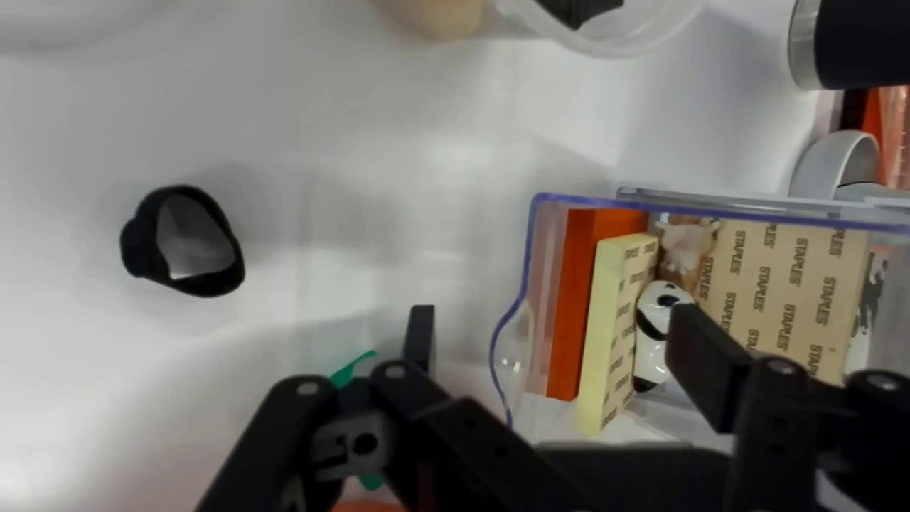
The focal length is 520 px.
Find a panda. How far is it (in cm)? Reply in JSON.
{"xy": [649, 328], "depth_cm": 23.1}
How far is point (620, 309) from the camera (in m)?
0.210
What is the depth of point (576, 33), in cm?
12.7
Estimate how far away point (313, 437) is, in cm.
10.1
